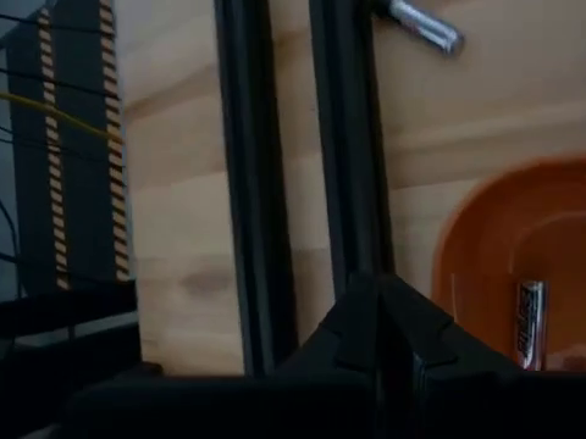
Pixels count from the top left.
Now find how far pixel (358, 240) is from pixel (398, 254). Use cm. Answer in JSON.
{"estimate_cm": 2}

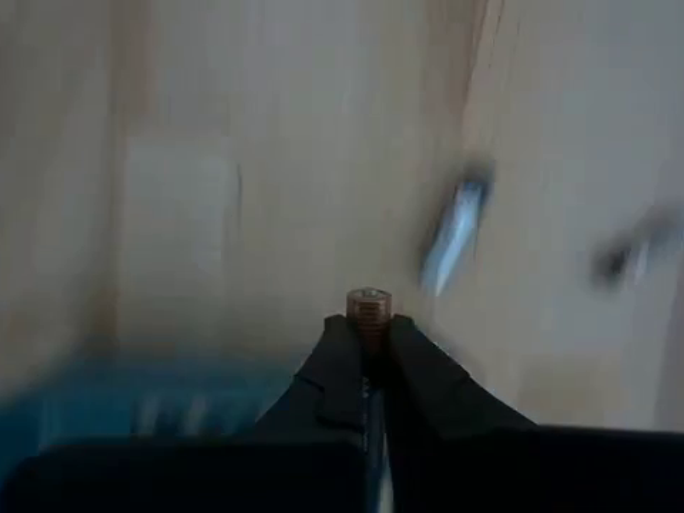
Now find how far pixel (386, 265) is from pixel (109, 81). Use cm. Answer in JSON.
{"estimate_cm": 13}

